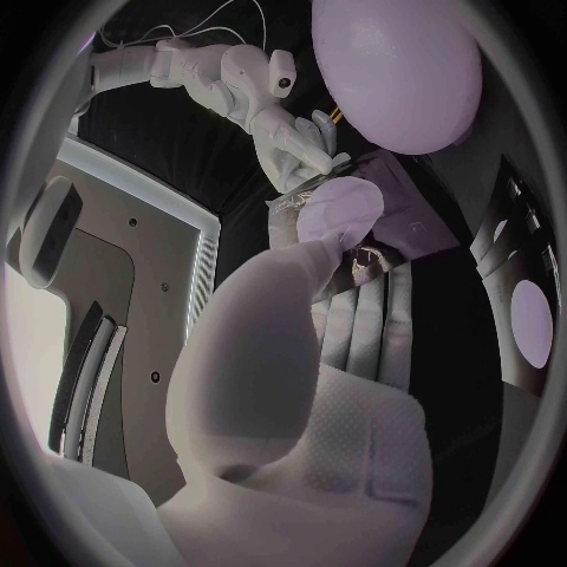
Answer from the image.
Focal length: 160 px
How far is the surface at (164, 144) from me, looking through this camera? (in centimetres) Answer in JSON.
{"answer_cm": 92}
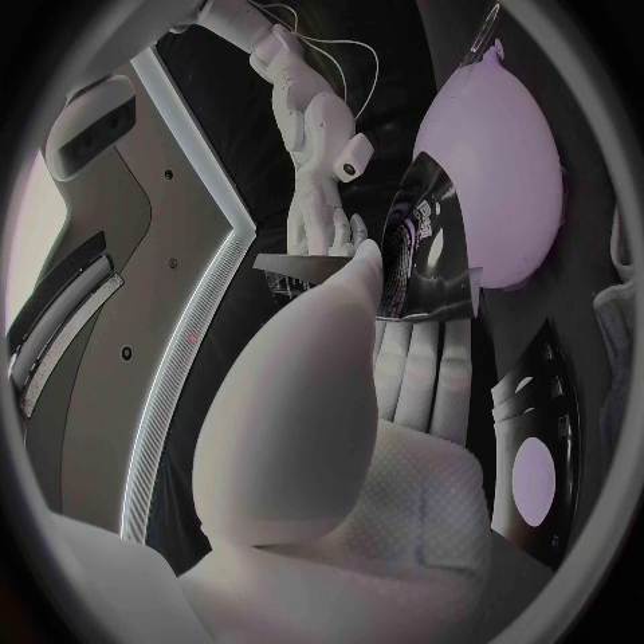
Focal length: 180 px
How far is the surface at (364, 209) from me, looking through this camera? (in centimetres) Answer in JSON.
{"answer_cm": 106}
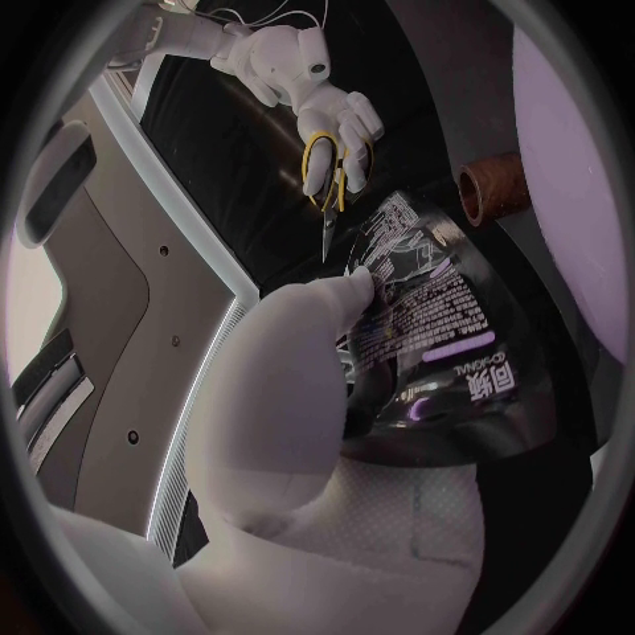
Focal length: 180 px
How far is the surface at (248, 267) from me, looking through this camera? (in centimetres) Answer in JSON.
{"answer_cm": 155}
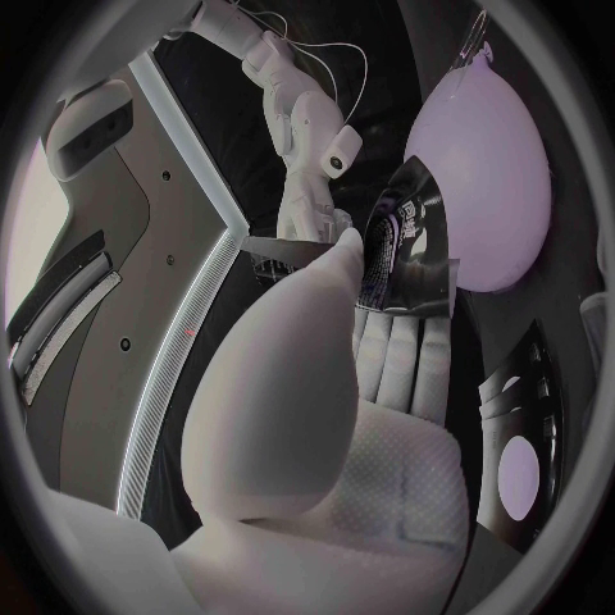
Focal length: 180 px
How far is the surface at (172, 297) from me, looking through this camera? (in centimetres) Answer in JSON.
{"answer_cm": 110}
